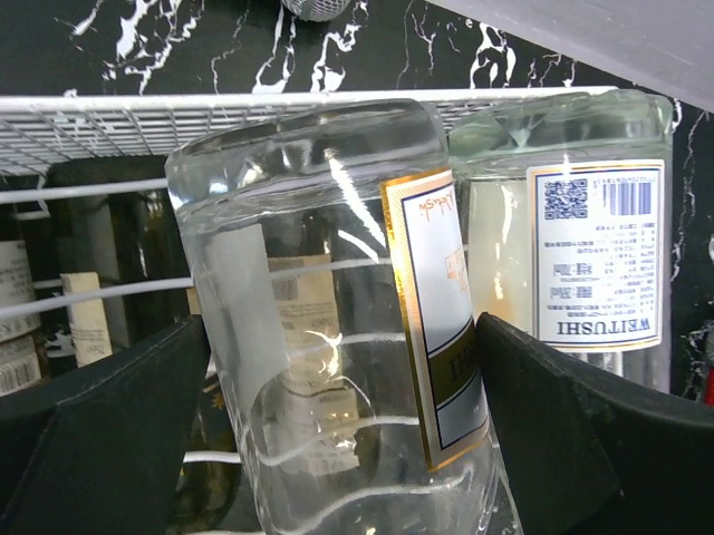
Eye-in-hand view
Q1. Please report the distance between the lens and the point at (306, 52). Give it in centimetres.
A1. 30.4 centimetres

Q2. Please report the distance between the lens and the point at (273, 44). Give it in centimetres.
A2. 29.7 centimetres

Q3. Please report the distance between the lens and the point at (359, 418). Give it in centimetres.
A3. 11.6 centimetres

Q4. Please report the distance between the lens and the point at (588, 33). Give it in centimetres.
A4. 36.1 centimetres

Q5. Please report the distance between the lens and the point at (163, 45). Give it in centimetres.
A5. 27.5 centimetres

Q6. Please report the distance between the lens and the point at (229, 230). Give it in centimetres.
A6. 11.1 centimetres

